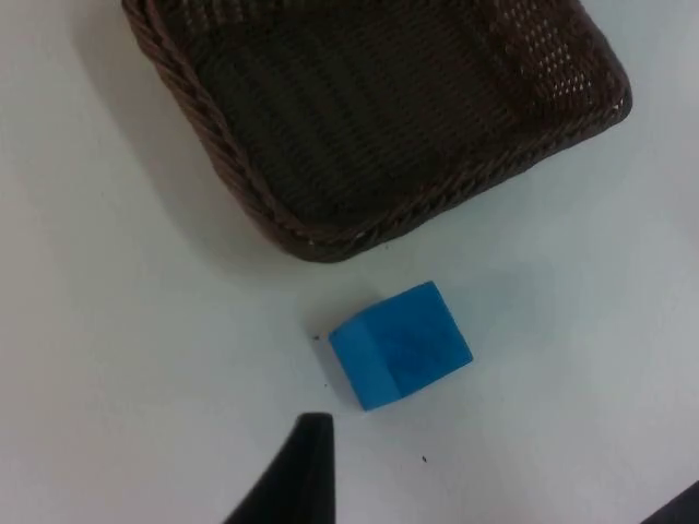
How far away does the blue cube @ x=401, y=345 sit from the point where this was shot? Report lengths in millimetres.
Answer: About 337 mm.
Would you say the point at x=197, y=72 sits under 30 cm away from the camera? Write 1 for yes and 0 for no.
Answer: 0
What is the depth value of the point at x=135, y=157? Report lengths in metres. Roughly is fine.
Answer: About 0.38 m.
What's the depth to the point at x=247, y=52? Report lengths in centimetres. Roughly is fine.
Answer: About 41 cm.
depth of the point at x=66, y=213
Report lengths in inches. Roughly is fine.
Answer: About 14 in.
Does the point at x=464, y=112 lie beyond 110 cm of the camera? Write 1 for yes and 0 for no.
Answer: 0
